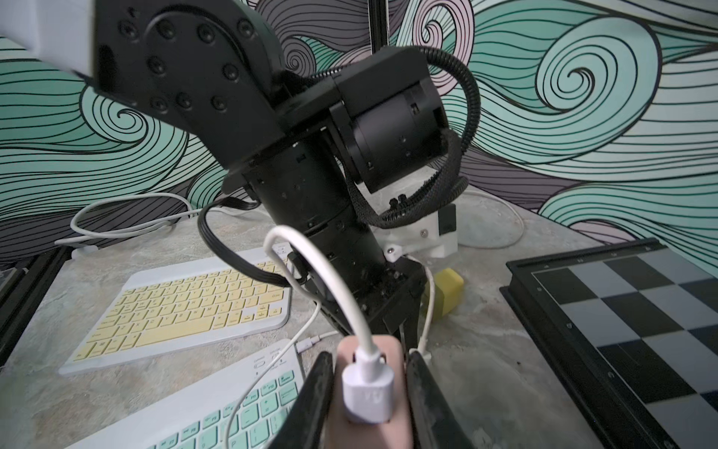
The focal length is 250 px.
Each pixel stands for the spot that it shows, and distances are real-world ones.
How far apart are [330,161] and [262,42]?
0.066m

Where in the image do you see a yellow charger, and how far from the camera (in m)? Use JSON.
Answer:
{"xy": [449, 290], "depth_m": 0.264}

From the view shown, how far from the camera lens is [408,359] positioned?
0.078 metres

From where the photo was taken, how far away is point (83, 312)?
33.4 cm

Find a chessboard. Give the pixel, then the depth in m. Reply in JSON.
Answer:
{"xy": [622, 330], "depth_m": 0.211}

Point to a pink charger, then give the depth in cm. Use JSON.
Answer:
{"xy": [392, 350], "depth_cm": 8.1}

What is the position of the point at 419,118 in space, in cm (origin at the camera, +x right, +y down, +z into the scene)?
(3.2, -5.8, 15.0)

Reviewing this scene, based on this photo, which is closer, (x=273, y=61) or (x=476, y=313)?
(x=273, y=61)

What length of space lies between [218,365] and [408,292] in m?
0.226

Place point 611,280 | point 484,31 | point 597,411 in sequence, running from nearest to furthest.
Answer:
point 597,411 < point 611,280 < point 484,31

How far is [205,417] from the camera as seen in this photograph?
0.224 meters

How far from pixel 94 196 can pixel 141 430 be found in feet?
1.409

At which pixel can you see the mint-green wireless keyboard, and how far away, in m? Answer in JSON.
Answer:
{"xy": [217, 408], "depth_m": 0.228}

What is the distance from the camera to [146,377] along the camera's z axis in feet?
0.849

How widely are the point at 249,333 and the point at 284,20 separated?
0.572 metres

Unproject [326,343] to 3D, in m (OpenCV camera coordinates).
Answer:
(-0.042, 0.122, 0.271)

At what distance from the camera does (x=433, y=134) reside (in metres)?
0.157

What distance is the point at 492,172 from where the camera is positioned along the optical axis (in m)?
0.493

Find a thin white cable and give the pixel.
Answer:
(311, 249)

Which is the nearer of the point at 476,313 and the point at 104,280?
the point at 476,313

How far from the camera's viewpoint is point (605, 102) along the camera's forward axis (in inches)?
12.96

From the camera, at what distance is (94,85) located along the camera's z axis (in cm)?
10.6
